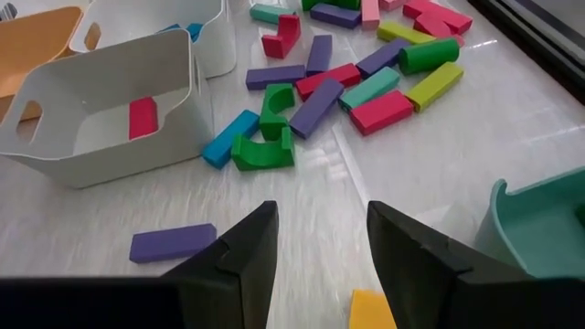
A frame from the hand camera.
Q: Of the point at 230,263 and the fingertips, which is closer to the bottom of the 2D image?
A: The point at 230,263 is closer to the bottom edge than the fingertips.
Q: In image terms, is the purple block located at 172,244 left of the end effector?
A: yep
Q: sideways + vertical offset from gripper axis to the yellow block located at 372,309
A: Move 49 mm right and 118 mm down.
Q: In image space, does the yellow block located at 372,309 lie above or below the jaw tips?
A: In the 2D image, the yellow block located at 372,309 is below the jaw tips.
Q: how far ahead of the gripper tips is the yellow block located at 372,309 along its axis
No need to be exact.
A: About 69 mm along the axis.
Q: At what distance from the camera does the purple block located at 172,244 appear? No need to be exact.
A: Around 267 mm.
